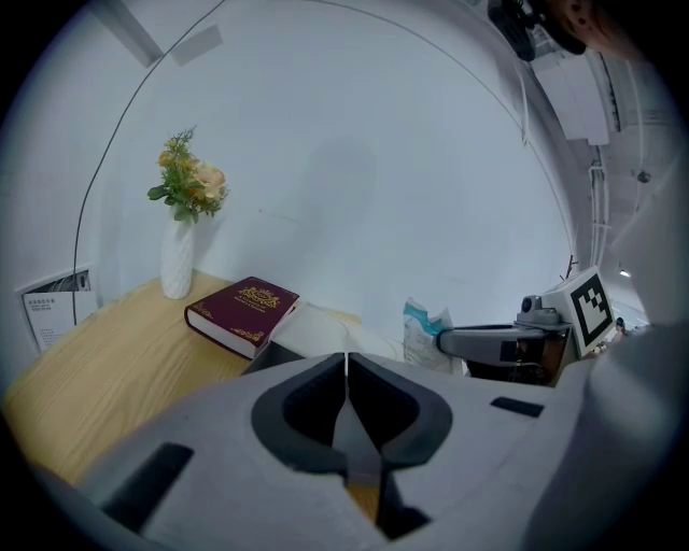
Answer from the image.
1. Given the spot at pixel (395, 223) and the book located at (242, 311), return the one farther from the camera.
the spot at pixel (395, 223)
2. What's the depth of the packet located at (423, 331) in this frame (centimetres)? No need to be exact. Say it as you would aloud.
sixteen centimetres
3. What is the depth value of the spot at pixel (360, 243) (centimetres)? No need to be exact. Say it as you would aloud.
forty-seven centimetres
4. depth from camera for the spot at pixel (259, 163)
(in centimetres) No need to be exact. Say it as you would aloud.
thirty-seven centimetres
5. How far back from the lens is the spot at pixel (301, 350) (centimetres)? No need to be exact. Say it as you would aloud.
twenty-two centimetres
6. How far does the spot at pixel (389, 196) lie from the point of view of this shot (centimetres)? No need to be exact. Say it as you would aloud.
forty-five centimetres
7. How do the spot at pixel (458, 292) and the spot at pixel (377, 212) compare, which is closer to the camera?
the spot at pixel (377, 212)
